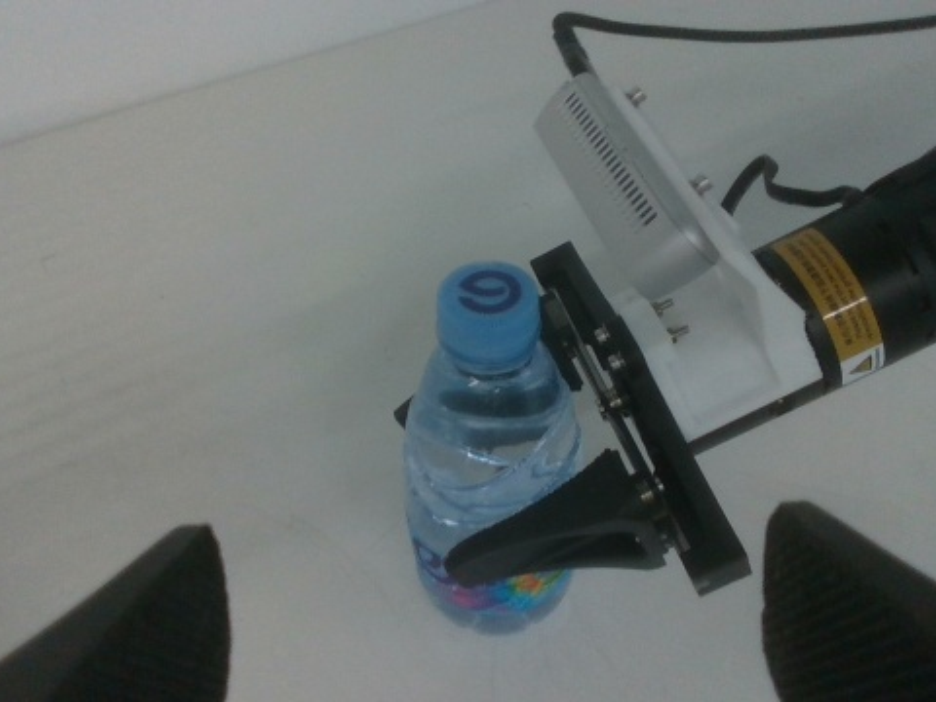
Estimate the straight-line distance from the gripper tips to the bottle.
16.4cm.
